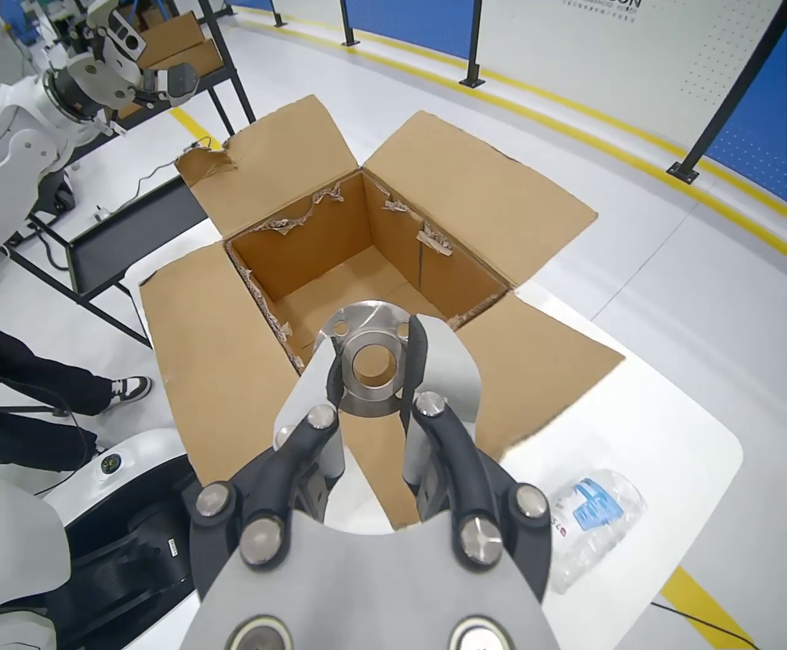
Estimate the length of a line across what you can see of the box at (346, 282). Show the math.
True size ≈ 47.0 cm
Edges: (143, 299), (540, 266)
Size in pixels = sqrt((540 - 143)^2 + (299 - 266)^2) = 398 px
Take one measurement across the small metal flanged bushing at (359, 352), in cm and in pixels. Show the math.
True size ≈ 4.8 cm
Edges: (354, 414), (364, 301)
Size in pixels = sqrt((364 - 354)^2 + (414 - 301)^2) = 113 px
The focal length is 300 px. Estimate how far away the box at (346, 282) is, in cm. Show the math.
Distance = focal length * true size / size in pixels = 300 * 47.0 / 398 = 35.4 cm
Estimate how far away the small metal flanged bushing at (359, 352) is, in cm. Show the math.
Distance = focal length * true size / size in pixels = 300 * 4.8 / 113 = 12.7 cm
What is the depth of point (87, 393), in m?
0.937
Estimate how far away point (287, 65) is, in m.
2.451
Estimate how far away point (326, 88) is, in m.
2.196
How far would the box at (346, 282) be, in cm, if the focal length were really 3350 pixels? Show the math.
Distance = focal length * true size / size in pixels = 3350 * 47.0 / 398 = 395.6 cm
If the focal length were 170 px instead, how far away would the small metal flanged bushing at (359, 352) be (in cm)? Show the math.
Distance = focal length * true size / size in pixels = 170 * 4.8 / 113 = 7.2 cm
